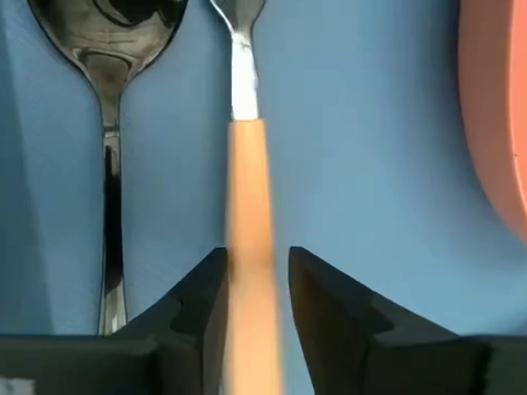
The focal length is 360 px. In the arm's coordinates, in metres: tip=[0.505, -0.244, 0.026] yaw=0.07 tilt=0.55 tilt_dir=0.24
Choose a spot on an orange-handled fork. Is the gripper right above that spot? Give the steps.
Orange-handled fork: pixel (250, 198)
Spot straight below the gripper: (252, 263)
Offset right in the picture ≈ 0.002 m
Offset up in the picture ≈ 0.019 m
Picture right, in the arm's axes = (cos(yaw), sin(yaw)) = (cos(0.07), sin(0.07)) = (0.998, 0.070)
Picture up, in the arm's axes = (-sin(yaw), cos(yaw)) = (-0.070, 0.998)
Move = offset right × picture right + offset up × picture up = 0.002 × (0.998, 0.070) + 0.019 × (-0.070, 0.998) = (0.001, 0.019) m
Goal = tip + move = (0.505, -0.244) + (0.001, 0.019) = (0.506, -0.225) m
Distance to move = √(0.001² + 0.019²) = 0.019 m
Lined up (within 0.02 m)? 0.019 < 0.02, so yes
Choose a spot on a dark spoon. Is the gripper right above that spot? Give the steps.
Dark spoon: pixel (108, 166)
Spot straight below the gripper: (252, 263)
Offset right in the picture ≈ -0.036 m
Offset up in the picture ≈ 0.031 m
Picture right, in the arm's axes = (cos(yaw), sin(yaw)) = (cos(0.07), sin(0.07)) = (0.998, 0.070)
Picture up, in the arm's axes = (-sin(yaw), cos(yaw)) = (-0.070, 0.998)
Move = offset right × picture right + offset up × picture up = -0.036 × (0.998, 0.070) + 0.031 × (-0.070, 0.998) = (-0.038, 0.028) m
Goal = tip + move = (0.505, -0.244) + (-0.038, 0.028) = (0.467, -0.216) m
Distance to move = √((-0.038)² + 0.028²) = 0.047 m
Lined up (within 0.02 m)? 0.047 ≥ 0.02, so no
